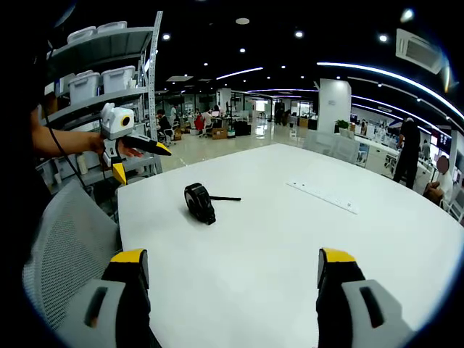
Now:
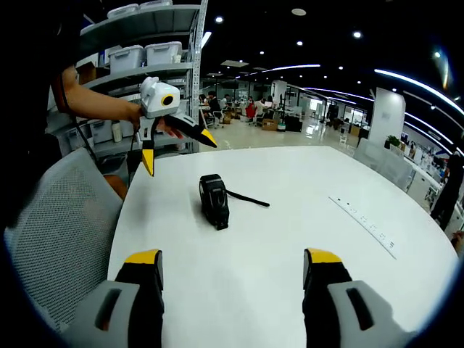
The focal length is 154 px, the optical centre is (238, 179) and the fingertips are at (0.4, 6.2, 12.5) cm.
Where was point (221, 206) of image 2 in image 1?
[207, 206]
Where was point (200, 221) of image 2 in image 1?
[192, 222]
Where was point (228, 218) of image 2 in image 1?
[214, 214]
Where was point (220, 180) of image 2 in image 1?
[201, 186]
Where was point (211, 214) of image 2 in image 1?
[201, 213]
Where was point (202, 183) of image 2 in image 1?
[188, 192]
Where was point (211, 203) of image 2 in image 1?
[200, 205]
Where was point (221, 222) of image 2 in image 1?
[210, 217]
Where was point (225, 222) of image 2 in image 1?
[212, 217]
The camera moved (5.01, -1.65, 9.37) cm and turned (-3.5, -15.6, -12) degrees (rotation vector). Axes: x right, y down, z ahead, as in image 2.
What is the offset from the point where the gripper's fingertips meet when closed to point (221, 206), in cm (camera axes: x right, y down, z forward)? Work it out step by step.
In image 1: (207, 206)
Lens distortion: small
Corrected for the turn = (207, 206) rotated by (3.5, 15.6, 12) degrees = (245, 193)
Shift in x = 245 - 221 = 24 px
Pixels from centre = 245 - 238 = 7 px
Depth = (focal length * move right - pixels from centre * move ahead) / shift = (154 * 5.01 - 7 * 9.37) / 24 = (771.54 - 65.59) / 24 = 705.95 / 24 = 29.4 cm
Right of the camera: about -3.3 cm
Down from the camera: about 5.4 cm
From the fingertips = (right, down, depth) - fingertips = (-3.3, 5.4, 29.4) - (0.4, 6.2, 12.5) = (-3.7, -0.8, 16.9) cm
Between the fingers? no
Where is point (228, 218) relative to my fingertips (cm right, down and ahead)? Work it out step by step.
In image 1: (214, 214)
Lens distortion: small
Corrected for the turn = (214, 214) rotated by (3.5, 15.6, 12) degrees = (250, 203)
Shift in x = 250 - 228 = 22 px
Pixels from centre = 250 - 238 = 12 px
Depth = (focal length * move right - pixels from centre * move ahead) / shift = (154 * 5.01 - 12 * 9.37) / 22 = (771.54 - 112.44) / 22 = 659.1 / 22 = 30.0 cm
Right of the camera: about -1.9 cm
Down from the camera: about 7.9 cm
From the fingertips = (right, down, depth) - fingertips = (-1.9, 7.9, 30.0) - (0.4, 6.2, 12.5) = (-2.3, 1.7, 17.5) cm
Between the fingers? no
